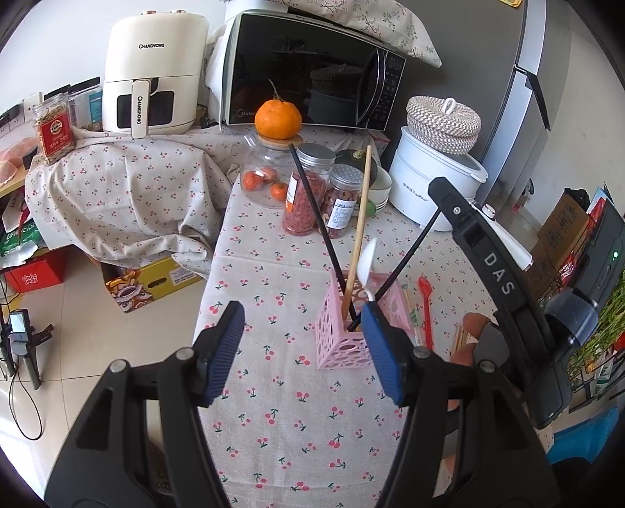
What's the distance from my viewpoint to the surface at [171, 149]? Seen from the camera, the surface at [171, 149] lies at a depth of 41.3 centimeters.
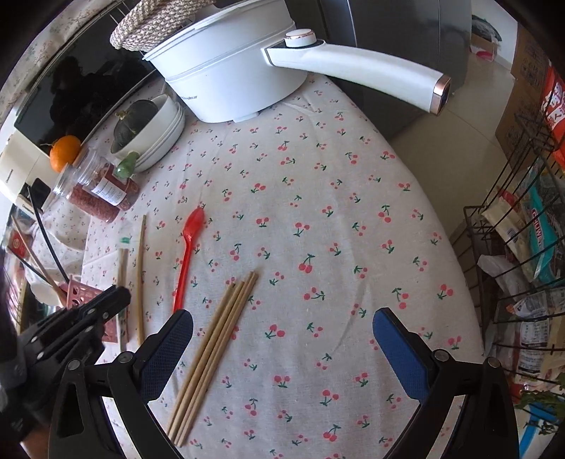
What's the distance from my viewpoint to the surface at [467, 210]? Seen from the camera, the surface at [467, 210] lies at a depth of 24.3 centimeters.
